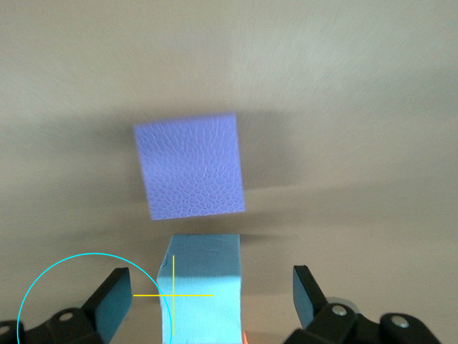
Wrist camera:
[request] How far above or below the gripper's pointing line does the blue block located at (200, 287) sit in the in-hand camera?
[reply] 1.3 cm down.
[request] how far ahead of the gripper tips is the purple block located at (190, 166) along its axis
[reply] 0.6 cm.
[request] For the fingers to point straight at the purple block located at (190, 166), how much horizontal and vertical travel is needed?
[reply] 1.3 cm to the left, 6.3 cm up.
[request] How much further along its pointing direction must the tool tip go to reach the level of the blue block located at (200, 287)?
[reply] 1.0 cm.
